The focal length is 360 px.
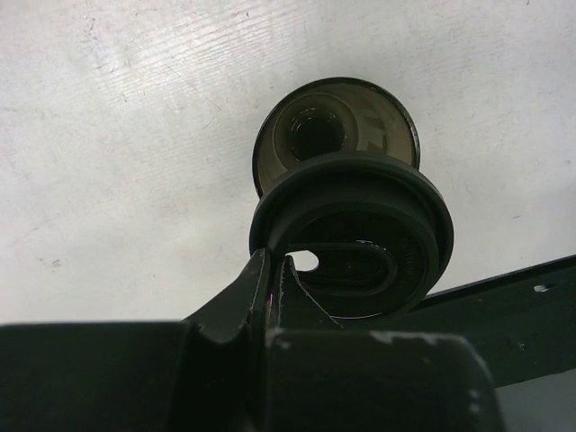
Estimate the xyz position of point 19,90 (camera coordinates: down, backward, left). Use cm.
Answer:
(-9.2, -24.9, 19.0)

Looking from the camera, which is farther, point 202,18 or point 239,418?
point 202,18

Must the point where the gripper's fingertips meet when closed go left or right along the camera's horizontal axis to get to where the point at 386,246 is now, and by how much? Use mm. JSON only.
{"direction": "right", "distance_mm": 45}

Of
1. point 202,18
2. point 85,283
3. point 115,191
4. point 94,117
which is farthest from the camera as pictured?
point 85,283

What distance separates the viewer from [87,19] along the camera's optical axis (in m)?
0.234

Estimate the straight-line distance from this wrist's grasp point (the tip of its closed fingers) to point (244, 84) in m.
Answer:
0.158

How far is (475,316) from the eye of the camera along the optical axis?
1.138ft

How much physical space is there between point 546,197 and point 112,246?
1.222 feet

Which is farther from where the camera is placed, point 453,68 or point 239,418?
point 453,68

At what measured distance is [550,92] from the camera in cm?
26.5

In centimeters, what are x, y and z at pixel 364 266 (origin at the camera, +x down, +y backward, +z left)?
(2.0, -14.9, -3.3)

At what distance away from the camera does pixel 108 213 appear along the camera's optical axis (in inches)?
11.32

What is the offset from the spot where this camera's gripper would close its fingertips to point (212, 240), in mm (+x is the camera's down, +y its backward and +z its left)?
(0, -152, 57)

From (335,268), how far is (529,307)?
302 mm

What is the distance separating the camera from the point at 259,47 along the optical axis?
0.245m

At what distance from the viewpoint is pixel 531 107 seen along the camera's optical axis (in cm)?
26.9

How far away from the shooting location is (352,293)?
0.153m

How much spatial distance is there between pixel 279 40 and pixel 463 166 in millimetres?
175

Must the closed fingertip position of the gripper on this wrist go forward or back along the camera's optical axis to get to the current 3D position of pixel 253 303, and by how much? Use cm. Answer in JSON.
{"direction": "back", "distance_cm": 5.9}

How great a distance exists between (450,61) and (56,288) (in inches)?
14.71

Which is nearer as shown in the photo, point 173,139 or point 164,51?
point 164,51

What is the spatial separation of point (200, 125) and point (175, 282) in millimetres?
141

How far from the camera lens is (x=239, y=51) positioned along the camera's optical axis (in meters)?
0.246

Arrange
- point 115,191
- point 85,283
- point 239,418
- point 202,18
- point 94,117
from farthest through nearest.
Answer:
point 85,283 > point 115,191 > point 94,117 > point 202,18 > point 239,418

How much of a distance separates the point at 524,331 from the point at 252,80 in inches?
14.10

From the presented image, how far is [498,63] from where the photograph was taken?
0.256m

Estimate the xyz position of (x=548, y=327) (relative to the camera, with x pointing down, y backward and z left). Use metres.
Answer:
(0.109, -0.357, -0.268)
